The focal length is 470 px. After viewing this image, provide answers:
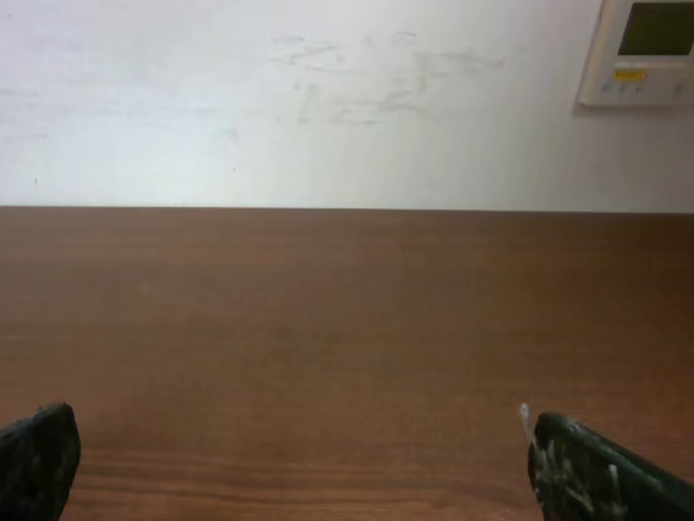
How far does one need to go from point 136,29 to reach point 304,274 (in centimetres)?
33.6

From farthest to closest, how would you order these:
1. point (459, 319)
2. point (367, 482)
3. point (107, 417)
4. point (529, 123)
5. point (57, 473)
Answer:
1. point (529, 123)
2. point (459, 319)
3. point (107, 417)
4. point (367, 482)
5. point (57, 473)

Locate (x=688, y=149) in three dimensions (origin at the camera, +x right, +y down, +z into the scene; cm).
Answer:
(42.6, -13.9, 61.8)

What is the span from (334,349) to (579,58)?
44.5cm

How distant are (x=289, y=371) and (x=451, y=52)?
40.6 centimetres

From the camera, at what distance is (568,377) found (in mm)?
371

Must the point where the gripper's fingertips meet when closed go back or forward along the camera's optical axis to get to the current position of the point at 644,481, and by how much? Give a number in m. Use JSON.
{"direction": "back", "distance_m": 0.026}

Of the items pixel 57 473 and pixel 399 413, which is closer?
pixel 57 473

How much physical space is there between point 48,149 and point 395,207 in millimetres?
454

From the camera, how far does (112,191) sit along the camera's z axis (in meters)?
0.597

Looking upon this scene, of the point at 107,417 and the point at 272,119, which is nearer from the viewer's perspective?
the point at 107,417

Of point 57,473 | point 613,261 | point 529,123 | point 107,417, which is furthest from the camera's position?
point 529,123

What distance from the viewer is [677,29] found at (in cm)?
53.9

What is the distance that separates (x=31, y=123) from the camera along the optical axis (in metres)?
0.546

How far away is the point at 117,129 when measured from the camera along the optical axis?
558 mm

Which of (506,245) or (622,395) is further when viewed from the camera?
(506,245)

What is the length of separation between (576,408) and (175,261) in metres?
0.389

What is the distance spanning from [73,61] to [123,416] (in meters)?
0.431

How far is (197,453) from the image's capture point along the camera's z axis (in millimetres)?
287

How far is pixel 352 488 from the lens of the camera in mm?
275

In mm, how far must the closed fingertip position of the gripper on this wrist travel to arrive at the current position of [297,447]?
220

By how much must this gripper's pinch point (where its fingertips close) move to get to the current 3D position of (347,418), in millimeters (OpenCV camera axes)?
(8, 73, 225)

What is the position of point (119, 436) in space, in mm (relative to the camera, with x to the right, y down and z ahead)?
(-148, 114, 293)

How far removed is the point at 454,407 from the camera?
336 mm

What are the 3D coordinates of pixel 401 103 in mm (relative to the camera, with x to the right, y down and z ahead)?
(64, -188, 568)

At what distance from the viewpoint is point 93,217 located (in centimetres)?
57.6

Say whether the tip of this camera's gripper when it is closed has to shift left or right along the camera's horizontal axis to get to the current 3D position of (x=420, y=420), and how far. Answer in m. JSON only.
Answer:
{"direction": "right", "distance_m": 0.057}
